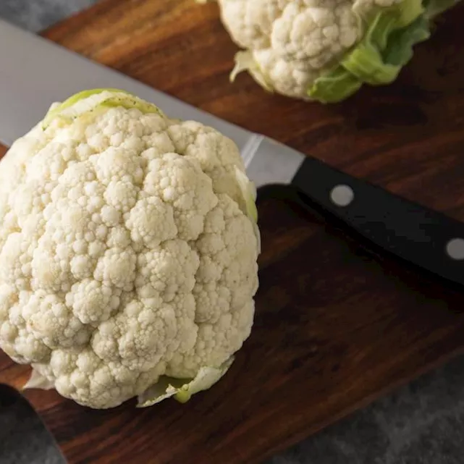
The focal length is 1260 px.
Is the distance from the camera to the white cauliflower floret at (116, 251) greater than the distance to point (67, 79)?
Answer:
Nope
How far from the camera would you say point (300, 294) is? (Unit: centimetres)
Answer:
53.5 centimetres
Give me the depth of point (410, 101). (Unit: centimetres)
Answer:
55.1 centimetres
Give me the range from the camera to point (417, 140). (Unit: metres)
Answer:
0.546 metres
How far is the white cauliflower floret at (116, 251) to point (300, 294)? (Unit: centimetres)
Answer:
10.5 centimetres
